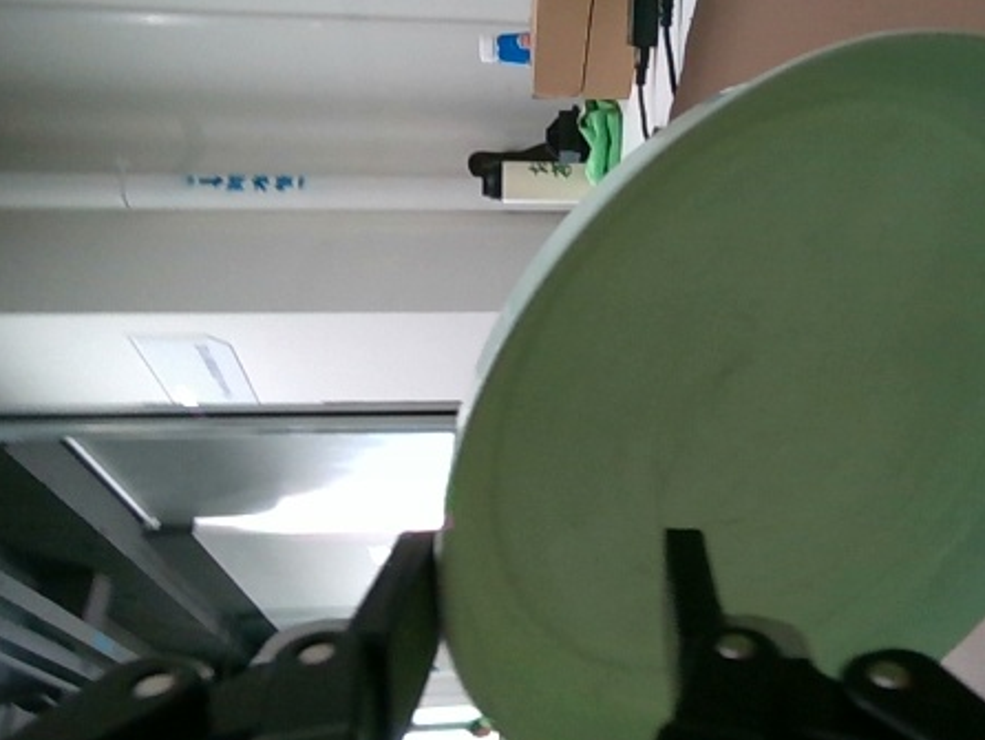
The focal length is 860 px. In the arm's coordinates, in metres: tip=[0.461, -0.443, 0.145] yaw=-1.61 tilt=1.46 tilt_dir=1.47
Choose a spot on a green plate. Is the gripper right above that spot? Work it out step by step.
Green plate: at (816, 376)
Spot straight below the gripper: (549, 576)
Offset right in the picture ≈ -0.013 m, after correcting for the viewing angle (in raw pixels, the point is right of the landing spot)
Offset up in the picture ≈ 0.035 m
Picture right, in the arm's axes = (cos(yaw), sin(yaw)) = (cos(-1.61), sin(-1.61)) = (-0.039, -0.999)
Picture up, in the arm's axes = (-sin(yaw), cos(yaw)) = (0.999, -0.039)
Move = offset right × picture right + offset up × picture up = -0.013 × (-0.039, -0.999) + 0.035 × (0.999, -0.039) = (0.035, 0.012) m
Goal = tip + move = (0.461, -0.443) + (0.035, 0.012) = (0.496, -0.431) m
Distance to move = √(0.035² + 0.012²) = 0.037 m
Lined up (within 0.02 m)? 0.037 ≥ 0.02, so no
